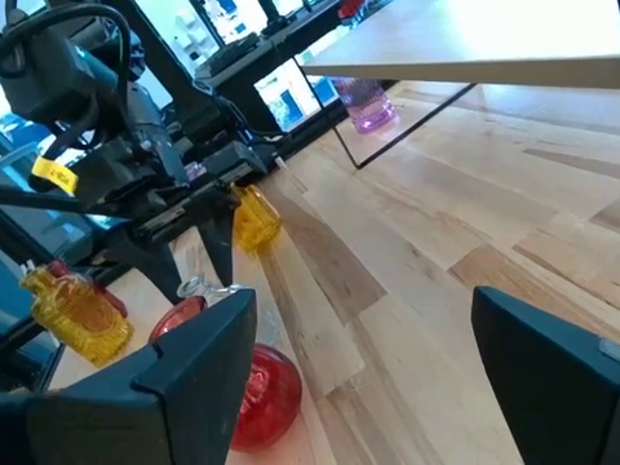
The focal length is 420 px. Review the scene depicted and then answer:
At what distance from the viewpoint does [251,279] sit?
0.473 m

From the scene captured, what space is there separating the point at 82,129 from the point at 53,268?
0.875 feet

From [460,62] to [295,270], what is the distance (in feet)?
0.910

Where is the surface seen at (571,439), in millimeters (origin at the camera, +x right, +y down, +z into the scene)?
(44, 35, 68)

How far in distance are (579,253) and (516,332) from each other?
22.0cm

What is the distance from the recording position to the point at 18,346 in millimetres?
746

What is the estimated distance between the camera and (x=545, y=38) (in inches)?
6.72

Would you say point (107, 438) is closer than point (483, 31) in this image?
Yes

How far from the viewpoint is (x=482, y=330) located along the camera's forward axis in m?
0.098

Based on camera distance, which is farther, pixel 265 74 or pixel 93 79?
pixel 265 74

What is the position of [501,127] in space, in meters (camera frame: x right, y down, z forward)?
(0.202, -0.111, 0.431)

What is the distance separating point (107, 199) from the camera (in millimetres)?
324

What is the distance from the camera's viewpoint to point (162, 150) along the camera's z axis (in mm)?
360

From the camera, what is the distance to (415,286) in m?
0.320

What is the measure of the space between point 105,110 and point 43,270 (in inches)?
10.23

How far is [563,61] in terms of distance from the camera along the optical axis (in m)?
0.148

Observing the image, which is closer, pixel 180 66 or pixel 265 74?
pixel 180 66

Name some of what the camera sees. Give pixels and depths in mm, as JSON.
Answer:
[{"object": "yellow tag", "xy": [56, 175], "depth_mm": 305}]
